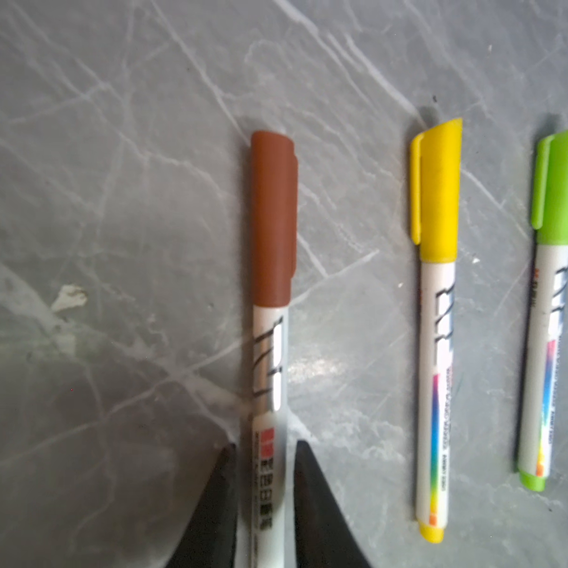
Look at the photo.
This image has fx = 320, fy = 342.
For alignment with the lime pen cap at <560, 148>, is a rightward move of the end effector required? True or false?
True.
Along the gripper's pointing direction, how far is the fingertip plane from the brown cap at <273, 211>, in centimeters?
The brown cap at <273, 211>: 2.1 centimeters.
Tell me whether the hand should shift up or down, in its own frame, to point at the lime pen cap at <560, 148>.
Shift up.
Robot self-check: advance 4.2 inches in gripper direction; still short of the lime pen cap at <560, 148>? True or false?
False.
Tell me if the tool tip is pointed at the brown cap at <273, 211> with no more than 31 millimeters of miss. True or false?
False.
